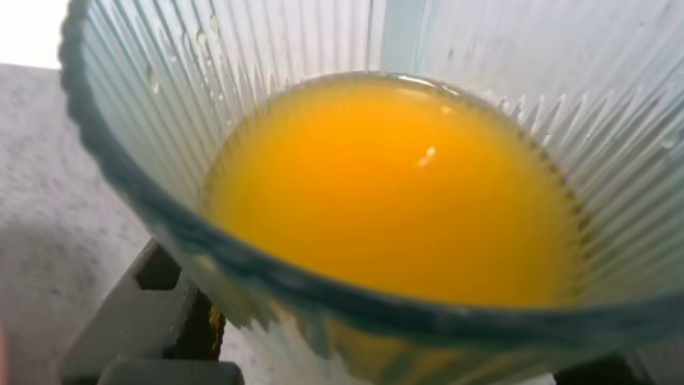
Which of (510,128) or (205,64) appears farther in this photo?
(510,128)

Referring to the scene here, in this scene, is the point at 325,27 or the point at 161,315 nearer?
the point at 161,315

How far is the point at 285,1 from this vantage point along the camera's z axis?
133mm

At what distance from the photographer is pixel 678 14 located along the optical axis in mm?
105

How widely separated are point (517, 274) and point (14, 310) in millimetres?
233

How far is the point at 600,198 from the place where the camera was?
12.2 cm

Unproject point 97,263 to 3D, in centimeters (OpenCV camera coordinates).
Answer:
(-13.2, 3.8, 22.2)

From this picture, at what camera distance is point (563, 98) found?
13.4 cm

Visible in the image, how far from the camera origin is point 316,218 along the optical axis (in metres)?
0.12

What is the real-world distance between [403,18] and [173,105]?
88mm

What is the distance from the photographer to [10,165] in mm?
260

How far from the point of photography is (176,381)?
6.1 cm

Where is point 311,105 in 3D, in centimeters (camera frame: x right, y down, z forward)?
(-1.1, -3.0, 14.3)

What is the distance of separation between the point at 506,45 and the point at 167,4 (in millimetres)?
108

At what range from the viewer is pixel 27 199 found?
0.804 feet

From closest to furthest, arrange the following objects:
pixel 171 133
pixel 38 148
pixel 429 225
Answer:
pixel 171 133
pixel 429 225
pixel 38 148

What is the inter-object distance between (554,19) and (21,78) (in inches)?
14.30

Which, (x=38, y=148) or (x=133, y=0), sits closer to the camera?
(x=133, y=0)

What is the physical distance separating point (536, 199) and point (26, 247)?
25.6cm

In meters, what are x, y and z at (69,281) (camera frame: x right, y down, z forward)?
(-0.142, 0.046, 0.215)

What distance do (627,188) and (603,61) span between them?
0.129 ft

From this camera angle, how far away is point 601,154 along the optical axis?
0.12 m

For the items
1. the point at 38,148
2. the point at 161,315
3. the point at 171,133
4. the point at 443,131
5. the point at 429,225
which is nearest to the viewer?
the point at 161,315
